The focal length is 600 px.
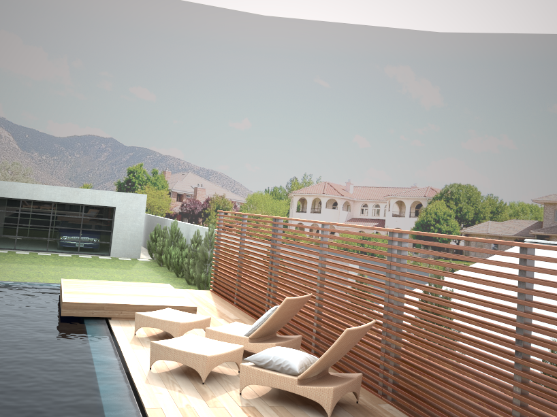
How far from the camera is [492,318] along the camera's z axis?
4938 mm

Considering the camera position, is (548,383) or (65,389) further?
(65,389)

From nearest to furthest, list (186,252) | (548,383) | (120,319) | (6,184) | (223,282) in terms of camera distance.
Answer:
1. (548,383)
2. (120,319)
3. (223,282)
4. (186,252)
5. (6,184)

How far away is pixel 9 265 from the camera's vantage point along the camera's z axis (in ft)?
63.7

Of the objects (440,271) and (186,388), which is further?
(186,388)

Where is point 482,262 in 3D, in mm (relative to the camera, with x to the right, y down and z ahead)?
(1681, 438, 5082)

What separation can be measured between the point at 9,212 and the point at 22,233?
1011 millimetres

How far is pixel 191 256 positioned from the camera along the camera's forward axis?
18768 millimetres

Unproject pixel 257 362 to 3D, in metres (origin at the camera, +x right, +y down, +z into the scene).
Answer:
(-0.21, 1.50, 6.04)

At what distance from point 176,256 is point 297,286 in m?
12.2

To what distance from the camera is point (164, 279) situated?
19.4 m

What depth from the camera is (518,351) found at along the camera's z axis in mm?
4706

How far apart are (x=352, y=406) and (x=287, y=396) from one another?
642 millimetres

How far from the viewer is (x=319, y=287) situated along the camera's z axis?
26.3 feet

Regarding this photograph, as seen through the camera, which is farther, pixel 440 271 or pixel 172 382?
pixel 172 382

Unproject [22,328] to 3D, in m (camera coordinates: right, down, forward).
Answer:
(-3.38, 1.57, 8.03)

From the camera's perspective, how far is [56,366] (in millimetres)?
6445

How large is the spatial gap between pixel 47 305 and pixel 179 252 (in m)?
10.7

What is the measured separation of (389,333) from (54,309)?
5.57 m

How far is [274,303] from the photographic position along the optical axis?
9745 mm

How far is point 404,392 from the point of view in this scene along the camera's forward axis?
603 cm

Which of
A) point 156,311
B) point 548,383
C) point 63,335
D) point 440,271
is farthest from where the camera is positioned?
point 156,311

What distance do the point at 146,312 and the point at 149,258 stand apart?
18773 millimetres
